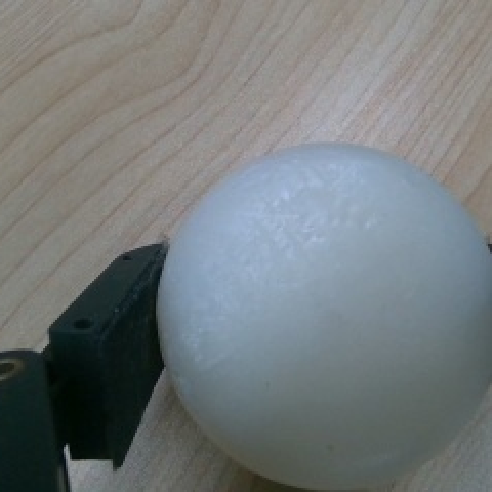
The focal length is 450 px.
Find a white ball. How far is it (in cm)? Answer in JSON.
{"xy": [331, 296], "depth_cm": 6.9}
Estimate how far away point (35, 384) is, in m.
0.061
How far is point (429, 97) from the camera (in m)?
0.126
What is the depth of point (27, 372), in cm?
6.3
